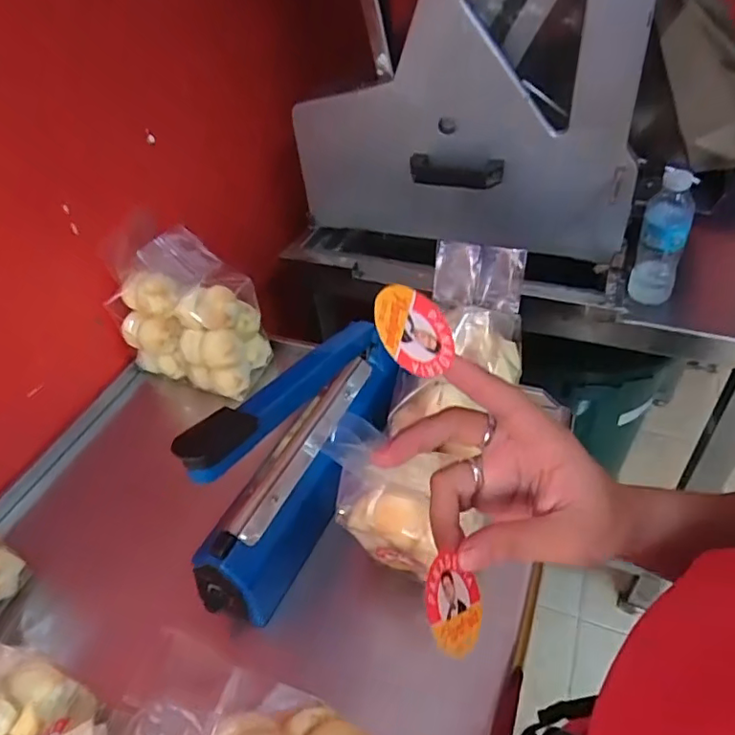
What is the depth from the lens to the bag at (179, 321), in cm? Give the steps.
Edge pixels: (135, 222), (242, 399)
Real span across the line of sight ≈ 27.2 cm
Span in pixels = √((242 - 135)² + (399 - 222)²) = 207 px
Focal length ≈ 570 px
Distance from the camera = focal length × real span / span in pixels = 570 × 27.2 / 207 = 74.9 cm
